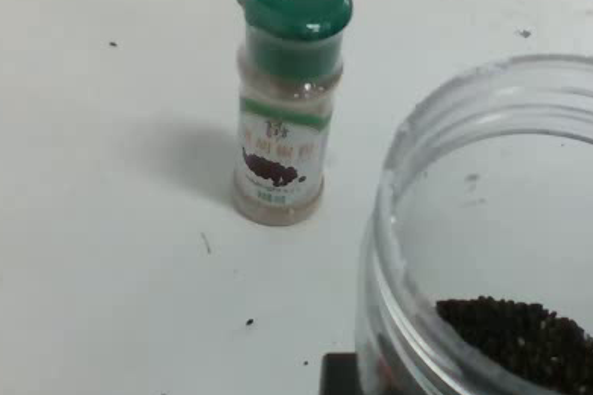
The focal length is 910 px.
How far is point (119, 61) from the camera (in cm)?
42.3
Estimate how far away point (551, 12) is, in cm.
47.3
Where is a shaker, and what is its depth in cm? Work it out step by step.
Pixel: (291, 97)
Opposite edges: (240, 91), (334, 93)
Apparent size = √((334 − 240)² + (93 − 91)²) = 94 px
Real size ≈ 3.4 cm
Depth = focal length × real size / apparent size = 910 × 3.4 / 94 = 32.9 cm
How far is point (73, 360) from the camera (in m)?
0.338
